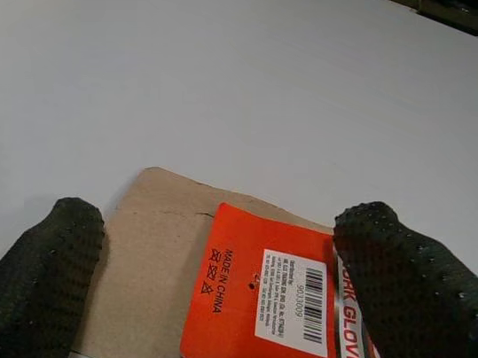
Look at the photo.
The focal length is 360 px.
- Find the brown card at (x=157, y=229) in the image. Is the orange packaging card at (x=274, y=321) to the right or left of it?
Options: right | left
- right
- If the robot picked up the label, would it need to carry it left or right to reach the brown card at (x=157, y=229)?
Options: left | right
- left
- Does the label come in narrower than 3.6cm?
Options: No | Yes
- Yes
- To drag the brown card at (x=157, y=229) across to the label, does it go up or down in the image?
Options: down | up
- down
